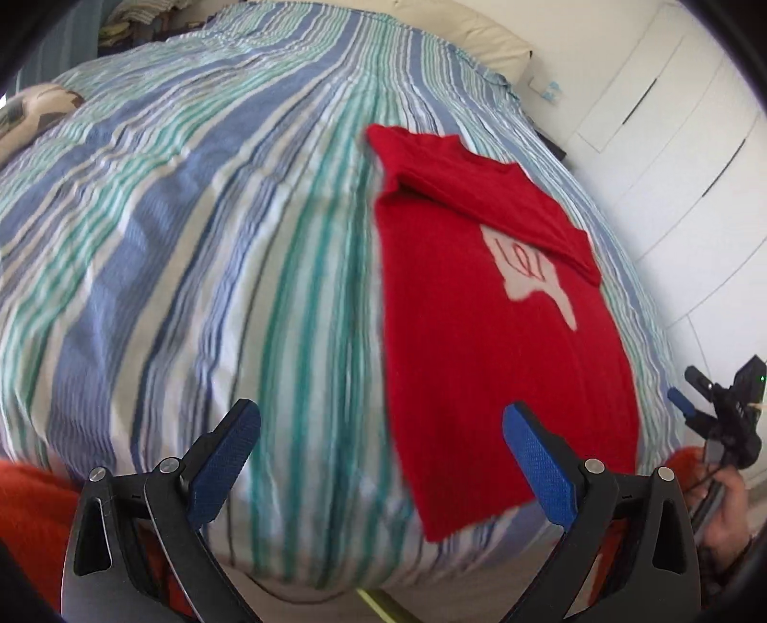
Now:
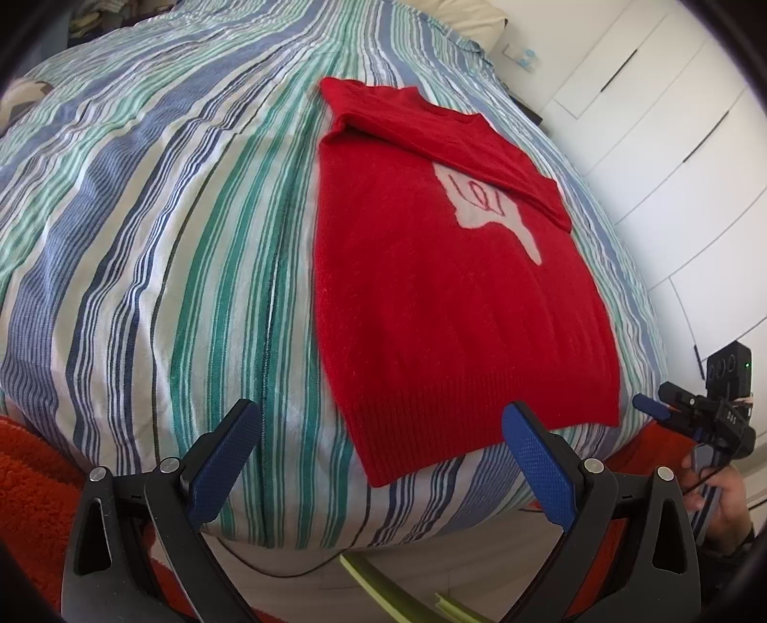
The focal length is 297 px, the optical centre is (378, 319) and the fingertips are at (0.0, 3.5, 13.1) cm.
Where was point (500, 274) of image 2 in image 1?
[543, 346]
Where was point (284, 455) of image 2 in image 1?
[355, 518]
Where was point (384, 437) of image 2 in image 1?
[441, 502]
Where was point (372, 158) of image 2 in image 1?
[425, 223]
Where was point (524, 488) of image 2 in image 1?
[546, 532]
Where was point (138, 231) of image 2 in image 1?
[198, 294]
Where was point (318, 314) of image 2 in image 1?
[391, 398]
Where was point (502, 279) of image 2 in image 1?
[544, 351]
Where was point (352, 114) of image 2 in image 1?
[406, 173]
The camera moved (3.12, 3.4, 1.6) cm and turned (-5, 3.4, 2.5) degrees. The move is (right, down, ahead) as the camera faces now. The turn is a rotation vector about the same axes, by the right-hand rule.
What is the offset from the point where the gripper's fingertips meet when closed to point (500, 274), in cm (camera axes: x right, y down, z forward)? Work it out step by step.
In image 1: (543, 346)
Lens distortion: too large to triangulate
Depth by eye ≈ 22.2 cm
Right of the camera ≈ 9.8 cm
Down from the camera ≈ -3.6 cm
From the fingertips = (right, down, depth) − fingertips = (9.8, -3.6, 22.2) − (0.0, 3.5, 13.1) = (9.8, -7.1, 9.1) cm
Would closing now pinch that exact spot? no
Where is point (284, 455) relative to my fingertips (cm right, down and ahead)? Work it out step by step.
In image 1: (355, 518)
Lens distortion: too large to triangulate
Depth by eye ≈ 13.2 cm
Right of the camera ≈ -4.7 cm
Down from the camera ≈ 6.8 cm
From the fingertips = (right, down, depth) − fingertips = (-4.7, 6.8, 13.2) − (0.0, 3.5, 13.1) = (-4.7, 3.3, 0.1) cm
Would closing now pinch that exact spot? no
